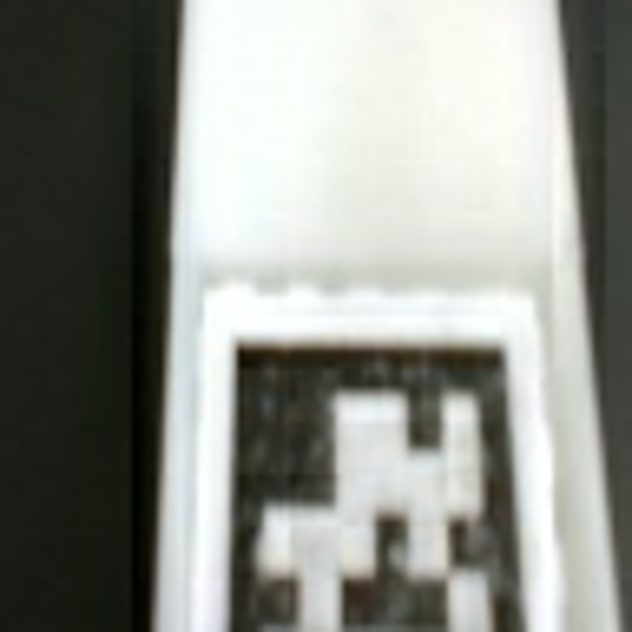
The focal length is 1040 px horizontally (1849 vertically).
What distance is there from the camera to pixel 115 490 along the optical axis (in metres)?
0.11

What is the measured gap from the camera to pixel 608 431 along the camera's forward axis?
11.6cm

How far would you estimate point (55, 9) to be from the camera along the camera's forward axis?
0.13 m

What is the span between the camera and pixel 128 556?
0.11 m

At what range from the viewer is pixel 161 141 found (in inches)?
4.84

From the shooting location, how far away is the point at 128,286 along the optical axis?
117 millimetres

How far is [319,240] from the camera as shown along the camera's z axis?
7.6cm

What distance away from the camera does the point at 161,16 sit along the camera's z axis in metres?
0.13
